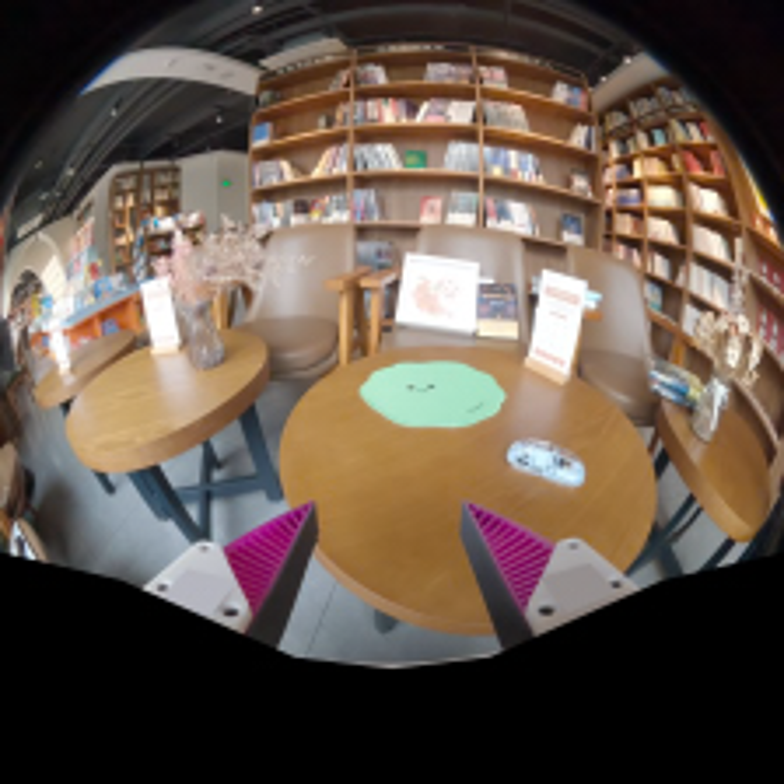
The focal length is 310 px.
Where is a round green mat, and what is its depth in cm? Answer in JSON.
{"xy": [435, 397], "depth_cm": 51.2}
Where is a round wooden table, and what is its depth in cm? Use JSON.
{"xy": [369, 509], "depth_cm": 31.3}
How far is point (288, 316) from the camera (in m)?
1.282
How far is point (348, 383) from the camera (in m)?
0.545
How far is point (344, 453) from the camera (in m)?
0.390
